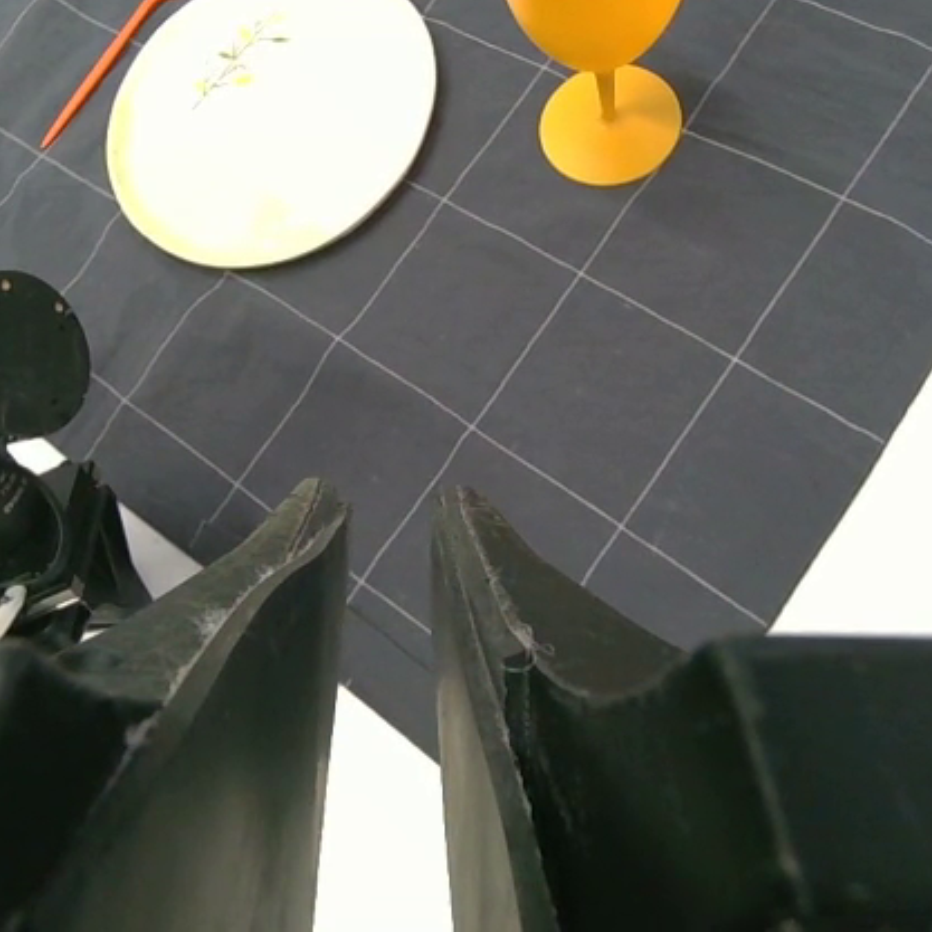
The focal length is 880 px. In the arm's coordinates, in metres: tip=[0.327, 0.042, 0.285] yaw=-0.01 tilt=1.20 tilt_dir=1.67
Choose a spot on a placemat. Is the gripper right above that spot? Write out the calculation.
Placemat: pixel (671, 367)
Spot straight below the gripper: (552, 610)
Gap right in the image ≈ 0.062 m
Gap up in the image ≈ 0.114 m
Image right, in the arm's axes = (cos(yaw), sin(yaw)) = (cos(-0.01), sin(-0.01)) = (1.000, -0.010)
Image up, in the arm's axes = (-sin(yaw), cos(yaw)) = (0.010, 1.000)
Move = gap right · image right + gap up · image up = 0.062 · (1.000, -0.010) + 0.114 · (0.010, 1.000) = (0.063, 0.113) m
Target = tip + move = (0.327, 0.042) + (0.063, 0.113) = (0.390, 0.155) m
Length of the move = √(0.063² + 0.113²) = 0.129 m
Lined up (within 0.02 m)? 0.129 ≥ 0.02, so no
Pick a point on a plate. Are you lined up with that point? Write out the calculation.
Plate: pixel (269, 117)
Spot straight below the gripper: (552, 610)
Gap right in the image ≈ -0.155 m
Gap up in the image ≈ 0.288 m
Image right, in the arm's axes = (cos(yaw), sin(yaw)) = (cos(-0.01), sin(-0.01)) = (1.000, -0.010)
Image up, in the arm's axes = (-sin(yaw), cos(yaw)) = (0.010, 1.000)
Move = gap right · image right + gap up · image up = -0.155 · (1.000, -0.010) + 0.288 · (0.010, 1.000) = (-0.152, 0.290) m
Target = tip + move = (0.327, 0.042) + (-0.152, 0.290) = (0.175, 0.332) m
Length of the move = √((-0.152)² + 0.290²) = 0.327 m
Lined up (within 0.02 m)? 0.327 ≥ 0.02, so no
